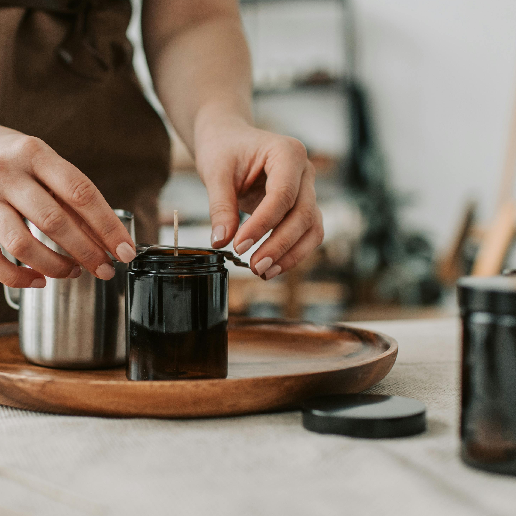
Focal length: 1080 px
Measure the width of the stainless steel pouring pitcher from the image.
9.2 cm.
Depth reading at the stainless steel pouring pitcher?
72.9 cm.
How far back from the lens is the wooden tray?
61.6 cm.
